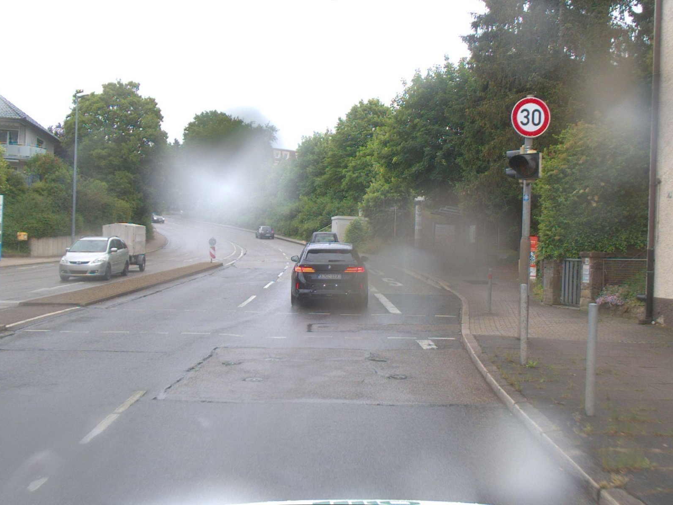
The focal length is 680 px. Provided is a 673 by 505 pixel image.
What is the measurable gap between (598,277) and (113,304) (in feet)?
37.6

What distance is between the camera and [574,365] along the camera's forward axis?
27.9ft

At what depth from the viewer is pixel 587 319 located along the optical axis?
46.1ft

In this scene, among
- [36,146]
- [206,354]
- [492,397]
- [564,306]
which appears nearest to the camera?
[492,397]

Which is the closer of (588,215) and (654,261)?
(654,261)

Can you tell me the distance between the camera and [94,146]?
57.0 meters

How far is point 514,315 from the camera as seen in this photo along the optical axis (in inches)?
579

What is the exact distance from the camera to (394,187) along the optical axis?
46.1 m

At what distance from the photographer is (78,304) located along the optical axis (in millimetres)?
15853

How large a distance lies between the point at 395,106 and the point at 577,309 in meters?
30.3

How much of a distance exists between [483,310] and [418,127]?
934 inches

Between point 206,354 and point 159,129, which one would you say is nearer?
point 206,354

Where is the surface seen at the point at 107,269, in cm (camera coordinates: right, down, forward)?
(-878, 63, 2595)

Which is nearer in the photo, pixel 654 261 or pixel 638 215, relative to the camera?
pixel 654 261

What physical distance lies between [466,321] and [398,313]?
1945 mm

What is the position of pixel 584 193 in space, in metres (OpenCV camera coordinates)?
(6.02, -1.36, 16.54)

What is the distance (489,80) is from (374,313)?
647 cm

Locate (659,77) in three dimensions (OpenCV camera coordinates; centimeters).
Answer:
(611, -316, 1289)

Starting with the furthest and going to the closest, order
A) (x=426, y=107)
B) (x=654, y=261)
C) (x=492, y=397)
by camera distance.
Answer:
(x=426, y=107), (x=654, y=261), (x=492, y=397)

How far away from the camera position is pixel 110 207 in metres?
51.1

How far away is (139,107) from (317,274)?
161ft

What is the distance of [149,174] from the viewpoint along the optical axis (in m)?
59.7

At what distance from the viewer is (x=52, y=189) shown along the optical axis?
149 feet
